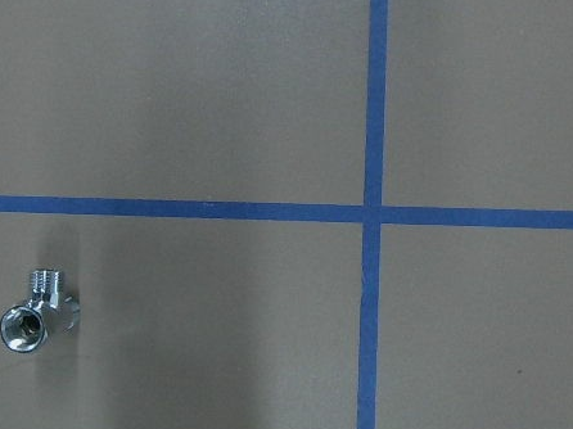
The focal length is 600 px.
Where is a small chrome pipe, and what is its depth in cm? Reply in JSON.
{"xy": [50, 311], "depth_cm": 32.0}
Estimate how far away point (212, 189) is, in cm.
35.2
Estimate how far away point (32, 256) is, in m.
0.362
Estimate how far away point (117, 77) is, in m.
0.359
